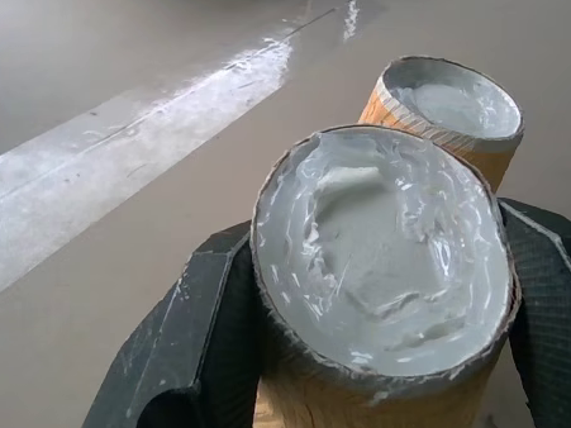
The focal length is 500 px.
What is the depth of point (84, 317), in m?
0.179
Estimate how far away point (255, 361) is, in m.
0.084
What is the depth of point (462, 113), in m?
0.171
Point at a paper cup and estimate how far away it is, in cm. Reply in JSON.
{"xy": [436, 99], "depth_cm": 17.3}
